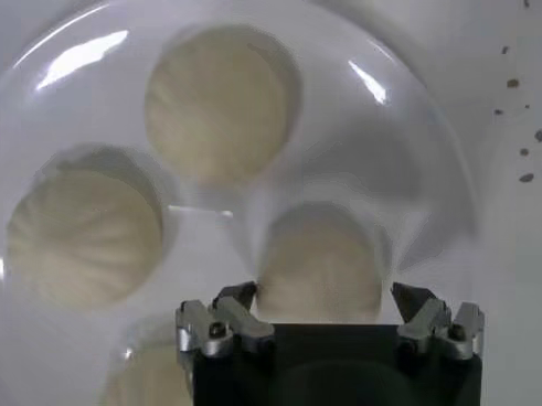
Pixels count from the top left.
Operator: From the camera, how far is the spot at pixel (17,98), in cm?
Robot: It's roughly 21.9 cm from the lens.
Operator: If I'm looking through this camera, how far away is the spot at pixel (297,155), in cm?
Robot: Close to 23.4 cm.
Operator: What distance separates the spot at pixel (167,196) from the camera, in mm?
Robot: That's 241 mm.
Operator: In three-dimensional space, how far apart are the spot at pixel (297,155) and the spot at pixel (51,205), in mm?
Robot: Best guess: 148 mm.
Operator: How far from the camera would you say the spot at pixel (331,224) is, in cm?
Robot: Looks like 23.7 cm.
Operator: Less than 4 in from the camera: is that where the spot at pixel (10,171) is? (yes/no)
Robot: No.
